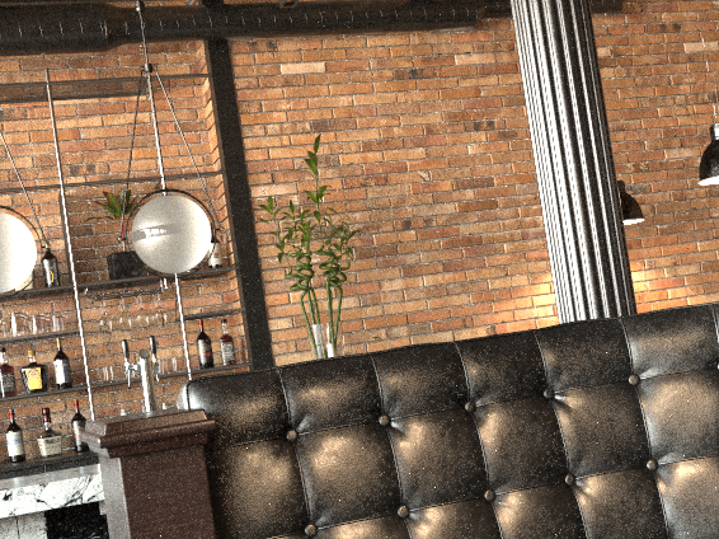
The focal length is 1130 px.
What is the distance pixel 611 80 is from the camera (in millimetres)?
7520

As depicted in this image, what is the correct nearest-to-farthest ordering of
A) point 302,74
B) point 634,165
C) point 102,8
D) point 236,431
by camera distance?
1. point 236,431
2. point 102,8
3. point 302,74
4. point 634,165

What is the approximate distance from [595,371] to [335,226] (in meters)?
4.66

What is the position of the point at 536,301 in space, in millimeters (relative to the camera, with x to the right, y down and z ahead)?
(1133, 208, 7158)

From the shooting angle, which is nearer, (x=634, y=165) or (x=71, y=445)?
(x=71, y=445)

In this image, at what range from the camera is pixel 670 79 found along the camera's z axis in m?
7.68

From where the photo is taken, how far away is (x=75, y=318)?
670 centimetres

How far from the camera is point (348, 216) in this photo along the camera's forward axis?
256 inches

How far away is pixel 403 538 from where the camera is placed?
6.72ft

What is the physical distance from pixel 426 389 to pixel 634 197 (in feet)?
18.5

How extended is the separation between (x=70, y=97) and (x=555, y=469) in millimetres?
5314

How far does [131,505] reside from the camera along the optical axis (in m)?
1.84

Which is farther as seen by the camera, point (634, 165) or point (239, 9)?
point (634, 165)

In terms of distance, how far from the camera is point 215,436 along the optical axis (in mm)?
2023

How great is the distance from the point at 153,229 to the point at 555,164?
2.36 m

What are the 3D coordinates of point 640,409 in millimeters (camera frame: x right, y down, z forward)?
(564, 281, 2229)

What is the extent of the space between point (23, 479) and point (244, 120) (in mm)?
2765

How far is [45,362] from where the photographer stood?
21.7 feet

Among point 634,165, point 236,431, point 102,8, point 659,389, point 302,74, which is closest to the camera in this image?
point 236,431

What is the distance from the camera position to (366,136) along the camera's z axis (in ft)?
22.8

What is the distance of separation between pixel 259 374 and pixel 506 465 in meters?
0.50

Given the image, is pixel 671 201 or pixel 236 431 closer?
pixel 236 431

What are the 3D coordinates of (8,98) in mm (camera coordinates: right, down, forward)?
(-2062, -1001, 6742)
